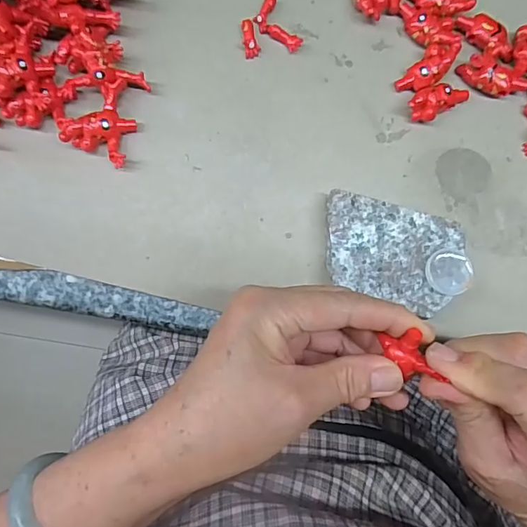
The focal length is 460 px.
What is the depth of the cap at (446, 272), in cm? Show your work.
Edges: (424, 272), (473, 272)
Physical size ≈ 2.8 cm
Size in the image = 473 - 424 = 49 px
Distance from the camera = focal length · physical size / size in the image = 460 · 2.8 / 49 = 26.3 cm
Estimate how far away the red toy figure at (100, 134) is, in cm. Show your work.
Edges: (56, 123), (125, 155)
Physical size ≈ 4.5 cm
Size in the image = √((125 - 56)² + (155 - 123)²) = 76 px
Distance from the camera = focal length · physical size / size in the image = 460 · 4.5 / 76 = 27.2 cm
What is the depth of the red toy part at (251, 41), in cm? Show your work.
Edges: (244, 19), (253, 58)
Physical size ≈ 2.5 cm
Size in the image = √((253 - 244)² + (58 - 19)²) = 40 px
Distance from the camera = focal length · physical size / size in the image = 460 · 2.5 / 40 = 28.8 cm
